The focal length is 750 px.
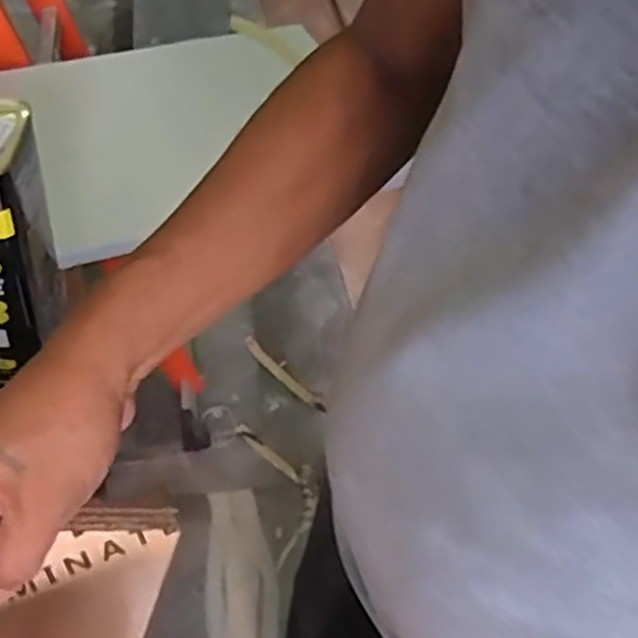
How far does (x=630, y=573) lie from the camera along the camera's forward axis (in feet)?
0.89

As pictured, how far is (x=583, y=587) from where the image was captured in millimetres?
284

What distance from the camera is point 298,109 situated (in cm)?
39.0

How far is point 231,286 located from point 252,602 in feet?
3.71

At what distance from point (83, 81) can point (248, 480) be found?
83.5cm

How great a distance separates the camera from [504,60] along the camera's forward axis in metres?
0.25

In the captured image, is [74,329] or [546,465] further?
[74,329]

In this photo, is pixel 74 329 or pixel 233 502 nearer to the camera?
pixel 74 329

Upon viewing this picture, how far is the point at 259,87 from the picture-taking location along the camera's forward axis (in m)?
1.02

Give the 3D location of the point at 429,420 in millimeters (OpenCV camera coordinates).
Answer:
(43, 39, 304)

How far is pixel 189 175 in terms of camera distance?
0.98 metres

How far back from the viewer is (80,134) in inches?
36.16

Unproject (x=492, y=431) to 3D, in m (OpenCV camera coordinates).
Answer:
(0.063, 0.041, 0.288)

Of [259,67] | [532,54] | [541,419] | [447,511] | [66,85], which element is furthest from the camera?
[259,67]

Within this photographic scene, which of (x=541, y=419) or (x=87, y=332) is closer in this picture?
(x=541, y=419)

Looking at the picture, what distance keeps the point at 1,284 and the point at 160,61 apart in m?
0.54

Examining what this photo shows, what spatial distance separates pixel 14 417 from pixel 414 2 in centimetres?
27.3

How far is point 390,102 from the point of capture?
395 millimetres

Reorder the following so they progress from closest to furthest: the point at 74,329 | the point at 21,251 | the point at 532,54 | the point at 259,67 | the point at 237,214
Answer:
the point at 532,54 < the point at 74,329 < the point at 237,214 < the point at 21,251 < the point at 259,67

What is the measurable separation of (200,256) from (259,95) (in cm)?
70.7

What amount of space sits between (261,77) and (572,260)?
2.804 feet

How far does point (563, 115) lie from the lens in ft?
0.77

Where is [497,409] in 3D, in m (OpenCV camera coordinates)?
(0.064, 0.032, 0.284)
